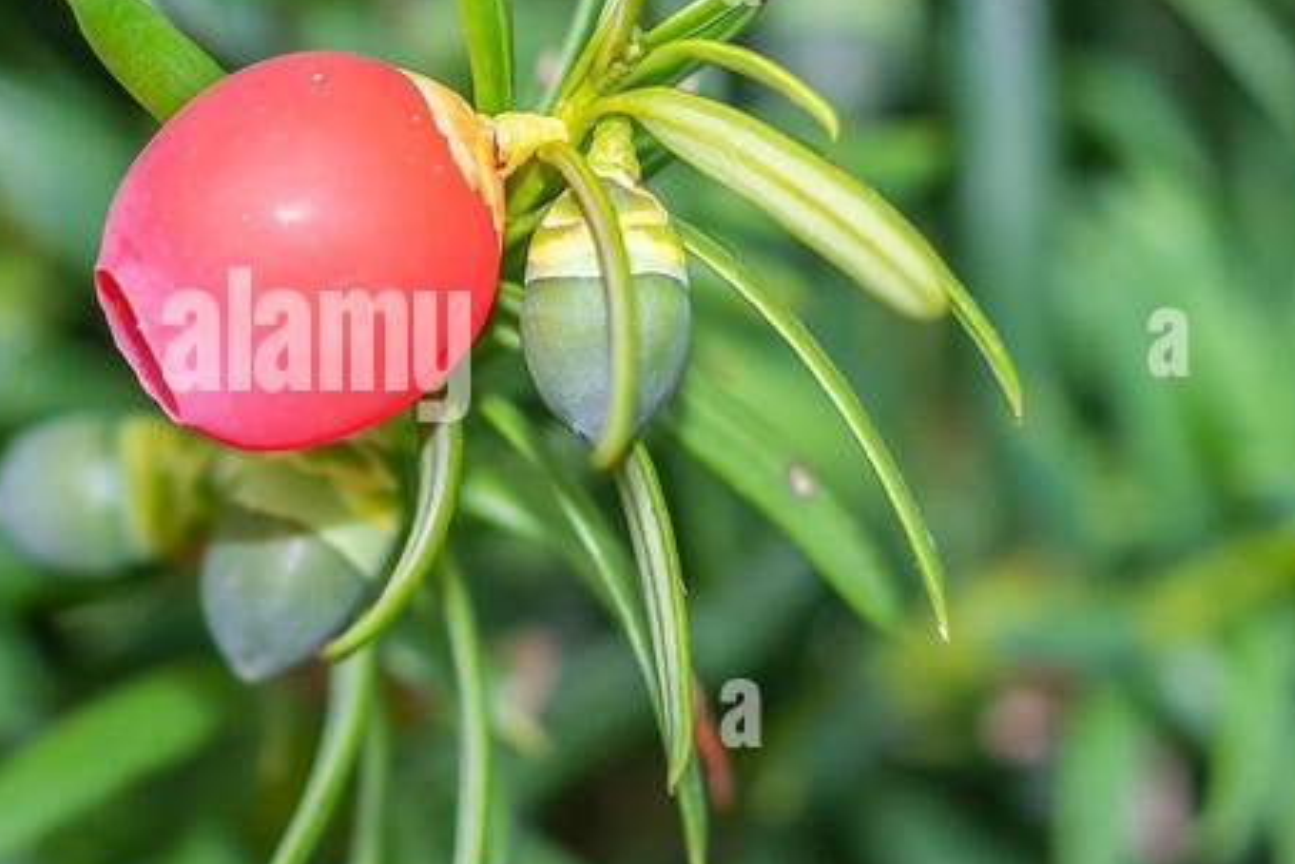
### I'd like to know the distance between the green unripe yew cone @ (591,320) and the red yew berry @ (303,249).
Estimated: 0.9 cm.

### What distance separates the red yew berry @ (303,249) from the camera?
Depth: 11.0 cm.

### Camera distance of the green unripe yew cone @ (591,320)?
The green unripe yew cone @ (591,320) sits about 11.6 cm away.

